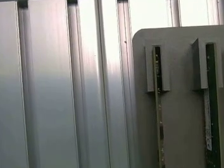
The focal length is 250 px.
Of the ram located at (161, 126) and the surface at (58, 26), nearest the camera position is the ram located at (161, 126).
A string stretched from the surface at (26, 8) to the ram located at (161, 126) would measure 14 cm.
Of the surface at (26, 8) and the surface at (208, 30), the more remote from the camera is the surface at (26, 8).
